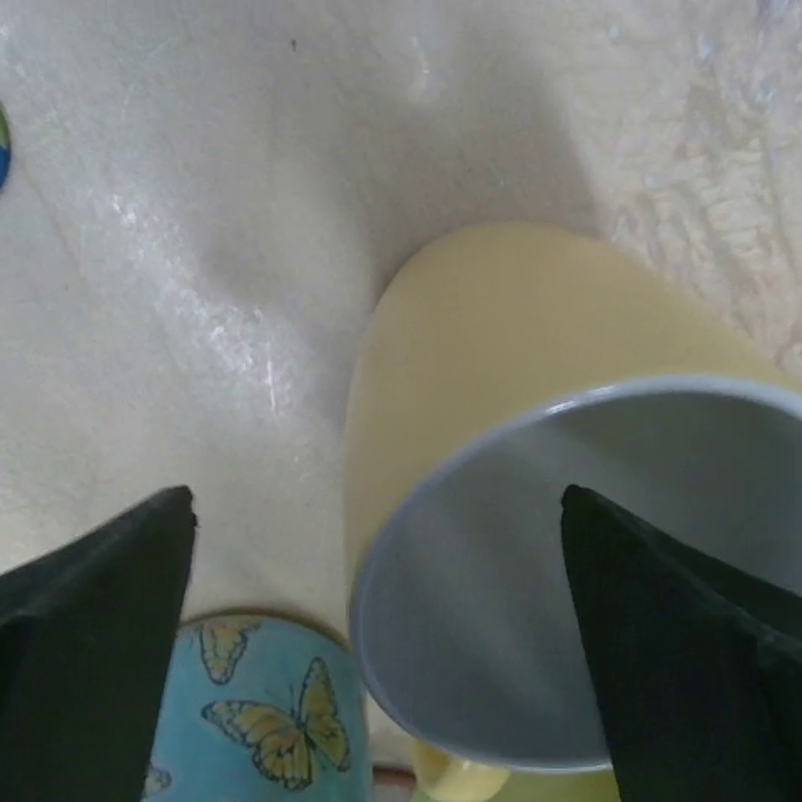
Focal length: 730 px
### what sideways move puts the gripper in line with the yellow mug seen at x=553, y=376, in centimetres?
Just about 2.4 cm right.

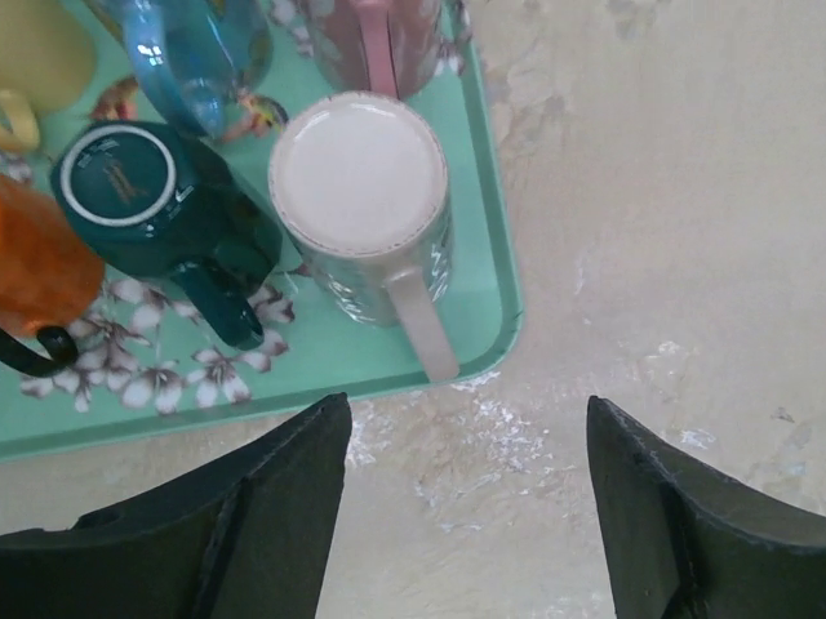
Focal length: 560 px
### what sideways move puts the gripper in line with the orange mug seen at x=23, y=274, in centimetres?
Just about 23.7 cm left.

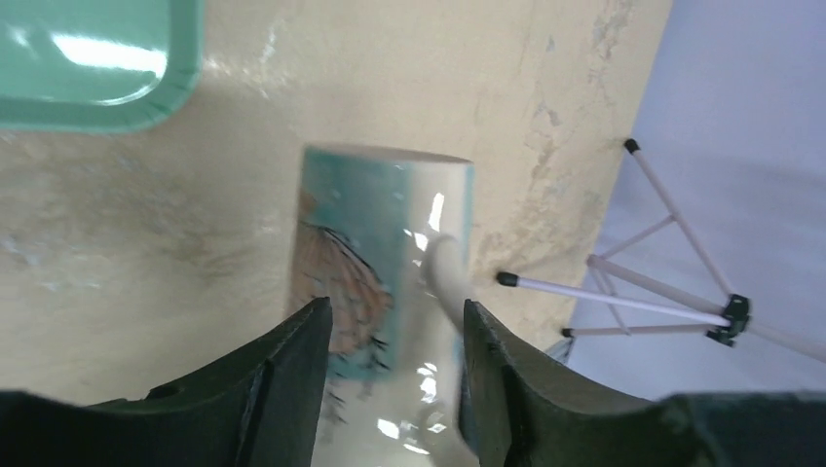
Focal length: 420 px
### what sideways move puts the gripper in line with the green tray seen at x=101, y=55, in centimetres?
Just about 14.9 cm left.

